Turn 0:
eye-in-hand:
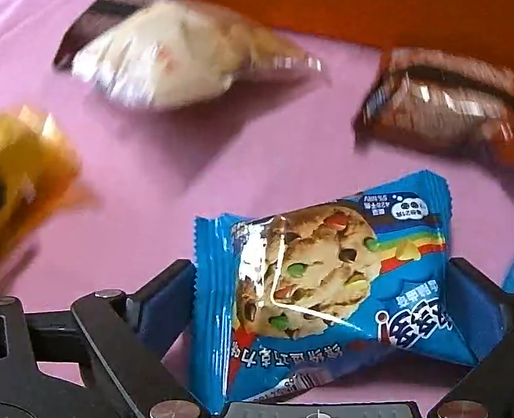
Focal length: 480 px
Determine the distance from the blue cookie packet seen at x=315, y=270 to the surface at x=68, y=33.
Around 23.4cm.

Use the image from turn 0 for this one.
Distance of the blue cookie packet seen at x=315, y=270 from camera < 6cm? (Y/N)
N.

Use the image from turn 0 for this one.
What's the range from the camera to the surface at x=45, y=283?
Around 18.1cm.

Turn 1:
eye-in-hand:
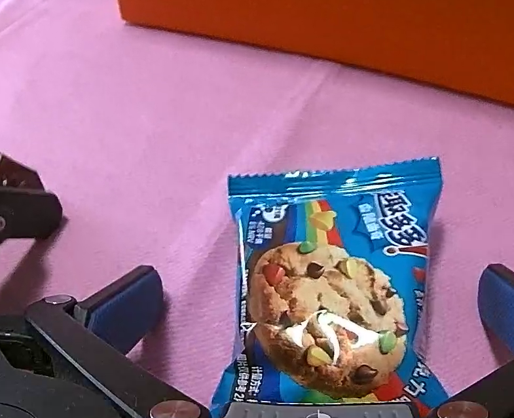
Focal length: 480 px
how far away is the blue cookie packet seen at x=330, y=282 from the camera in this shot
Around 13.2cm.

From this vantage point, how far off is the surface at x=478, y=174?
Around 18.6cm.

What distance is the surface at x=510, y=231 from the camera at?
Around 16.5cm.

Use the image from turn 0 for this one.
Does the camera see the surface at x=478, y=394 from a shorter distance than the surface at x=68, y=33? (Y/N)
Y.

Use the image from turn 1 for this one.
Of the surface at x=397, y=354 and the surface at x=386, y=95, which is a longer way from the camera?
The surface at x=386, y=95.

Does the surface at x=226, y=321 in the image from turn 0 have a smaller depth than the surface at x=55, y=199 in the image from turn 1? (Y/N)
Y.

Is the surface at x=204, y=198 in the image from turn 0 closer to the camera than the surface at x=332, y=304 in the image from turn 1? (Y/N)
N.

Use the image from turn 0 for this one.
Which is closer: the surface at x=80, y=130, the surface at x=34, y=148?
The surface at x=34, y=148.

